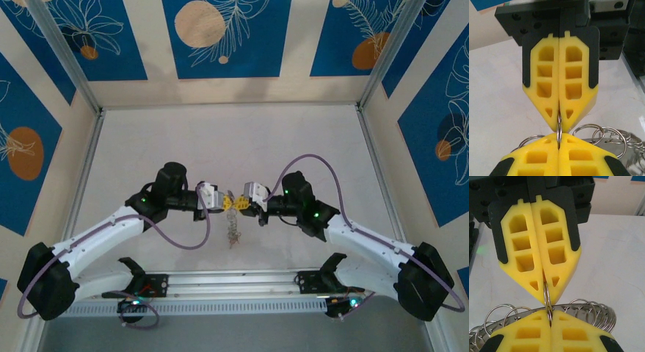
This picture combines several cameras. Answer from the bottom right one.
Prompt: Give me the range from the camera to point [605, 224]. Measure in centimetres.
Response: about 62.0 centimetres

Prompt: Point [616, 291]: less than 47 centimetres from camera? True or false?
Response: true

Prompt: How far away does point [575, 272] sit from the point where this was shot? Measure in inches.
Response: about 15.7 inches

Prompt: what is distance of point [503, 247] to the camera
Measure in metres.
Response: about 0.091 metres

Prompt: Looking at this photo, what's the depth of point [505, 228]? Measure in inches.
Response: about 3.6 inches

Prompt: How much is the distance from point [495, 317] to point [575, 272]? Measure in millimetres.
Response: about 218 millimetres

